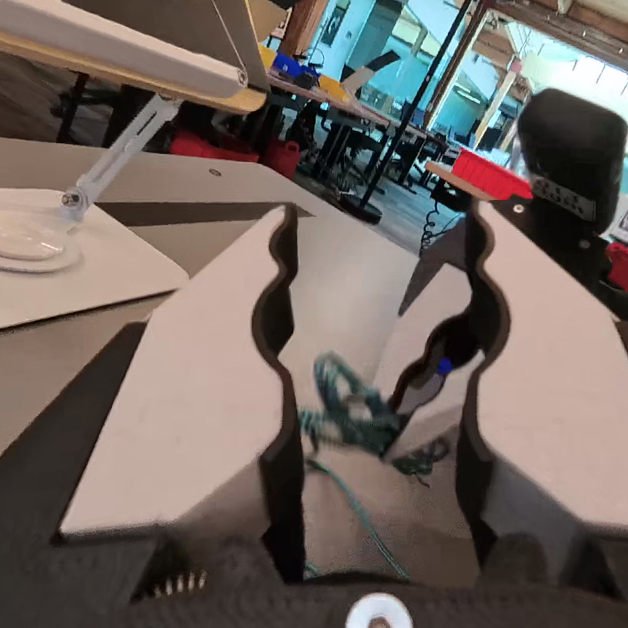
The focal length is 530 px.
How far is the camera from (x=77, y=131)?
2900mm

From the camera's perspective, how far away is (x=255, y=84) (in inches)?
17.66

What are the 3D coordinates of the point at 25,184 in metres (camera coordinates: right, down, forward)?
(-0.253, -0.121, 0.507)

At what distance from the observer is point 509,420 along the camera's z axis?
0.073 meters

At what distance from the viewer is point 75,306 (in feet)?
1.237

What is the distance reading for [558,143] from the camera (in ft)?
0.673

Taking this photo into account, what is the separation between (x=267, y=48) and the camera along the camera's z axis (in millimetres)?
3148

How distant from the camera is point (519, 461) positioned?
0.067 m

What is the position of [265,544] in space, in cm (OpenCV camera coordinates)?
(-1.9, 10.8, 27.2)

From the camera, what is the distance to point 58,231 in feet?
1.447

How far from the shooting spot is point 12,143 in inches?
22.79

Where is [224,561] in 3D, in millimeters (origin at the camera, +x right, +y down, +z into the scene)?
(-9, 26, 62)
